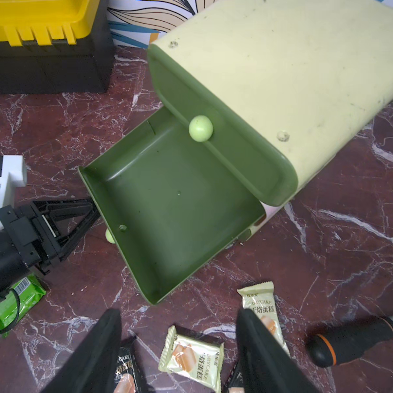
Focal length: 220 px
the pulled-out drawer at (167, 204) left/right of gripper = left
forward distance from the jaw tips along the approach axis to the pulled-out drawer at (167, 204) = 22.7 cm
